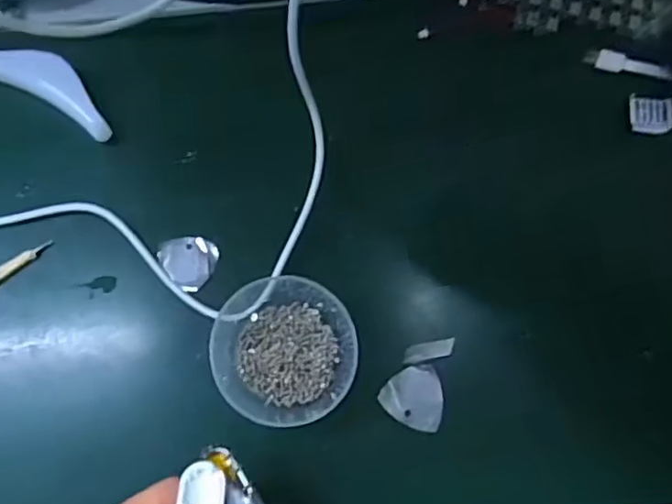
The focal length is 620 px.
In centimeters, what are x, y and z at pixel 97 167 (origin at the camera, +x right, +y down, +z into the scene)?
(-13.2, -4.7, 33.0)

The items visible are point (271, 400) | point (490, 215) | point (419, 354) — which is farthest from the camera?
point (490, 215)

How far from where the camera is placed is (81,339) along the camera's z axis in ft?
1.03

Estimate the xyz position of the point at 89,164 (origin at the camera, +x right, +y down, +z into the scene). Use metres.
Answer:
(-0.136, -0.048, 0.328)

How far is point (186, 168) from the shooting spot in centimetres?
34.6

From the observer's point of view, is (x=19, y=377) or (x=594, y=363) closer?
(x=19, y=377)

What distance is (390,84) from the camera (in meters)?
0.39

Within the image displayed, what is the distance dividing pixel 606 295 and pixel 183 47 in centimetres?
26.6

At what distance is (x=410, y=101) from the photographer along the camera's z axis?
38.8cm

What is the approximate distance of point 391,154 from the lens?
0.39 meters

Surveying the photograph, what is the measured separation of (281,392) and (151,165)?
14.5 cm

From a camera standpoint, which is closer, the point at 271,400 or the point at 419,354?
the point at 271,400

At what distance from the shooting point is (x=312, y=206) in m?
0.32

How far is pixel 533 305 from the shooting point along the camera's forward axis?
14.41 inches

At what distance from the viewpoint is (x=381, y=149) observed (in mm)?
393

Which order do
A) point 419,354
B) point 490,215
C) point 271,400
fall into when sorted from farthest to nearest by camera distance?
point 490,215 > point 419,354 > point 271,400

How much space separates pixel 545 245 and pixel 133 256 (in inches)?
8.93

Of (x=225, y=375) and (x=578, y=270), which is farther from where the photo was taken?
(x=578, y=270)

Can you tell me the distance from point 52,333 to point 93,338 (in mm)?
21

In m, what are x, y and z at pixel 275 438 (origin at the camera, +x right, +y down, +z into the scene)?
(-0.031, 0.092, 0.311)

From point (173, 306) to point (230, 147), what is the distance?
97 millimetres

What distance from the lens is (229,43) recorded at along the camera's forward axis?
346 millimetres

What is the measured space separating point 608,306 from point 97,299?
0.27m
